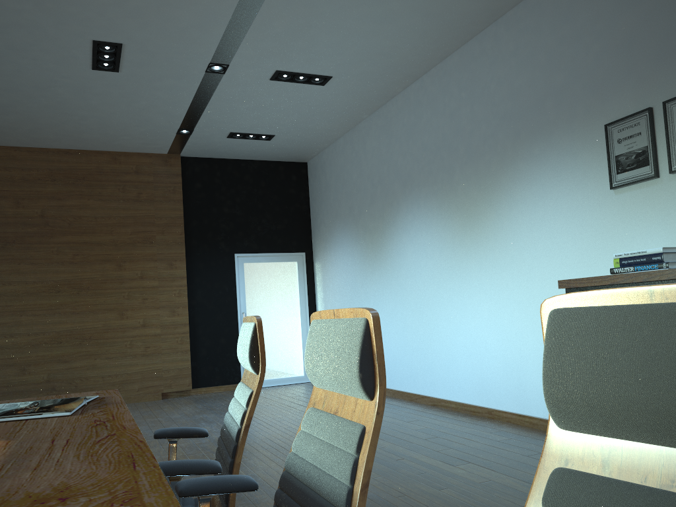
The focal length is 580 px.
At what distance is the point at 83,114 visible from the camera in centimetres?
711

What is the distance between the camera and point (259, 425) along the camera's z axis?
6.08m

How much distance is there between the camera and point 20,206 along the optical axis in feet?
26.6

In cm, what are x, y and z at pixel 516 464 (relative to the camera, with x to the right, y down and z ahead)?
(123, 126, 401)

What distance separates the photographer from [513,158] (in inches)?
207

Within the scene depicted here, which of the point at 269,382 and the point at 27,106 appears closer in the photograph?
the point at 27,106

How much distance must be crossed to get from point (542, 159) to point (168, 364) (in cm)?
615

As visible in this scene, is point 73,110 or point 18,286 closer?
point 73,110

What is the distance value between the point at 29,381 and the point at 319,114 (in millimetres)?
5345

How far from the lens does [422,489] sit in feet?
11.8

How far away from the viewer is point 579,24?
4.52m

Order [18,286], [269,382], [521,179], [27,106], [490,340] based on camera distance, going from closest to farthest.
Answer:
[521,179] → [490,340] → [27,106] → [18,286] → [269,382]

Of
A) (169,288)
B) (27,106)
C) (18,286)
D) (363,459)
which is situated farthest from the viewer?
(169,288)

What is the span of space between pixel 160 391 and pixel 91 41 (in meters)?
5.09

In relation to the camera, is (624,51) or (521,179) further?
(521,179)

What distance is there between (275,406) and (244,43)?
419cm

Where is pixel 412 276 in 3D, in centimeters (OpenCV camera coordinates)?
(88, -4, 695)

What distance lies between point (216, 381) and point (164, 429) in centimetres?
688

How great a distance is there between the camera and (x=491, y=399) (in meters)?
5.67

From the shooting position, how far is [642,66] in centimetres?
403

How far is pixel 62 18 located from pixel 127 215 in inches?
160

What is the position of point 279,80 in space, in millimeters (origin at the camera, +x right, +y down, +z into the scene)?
(-642, -2202, 6427)

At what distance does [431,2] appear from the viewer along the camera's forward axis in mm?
5007
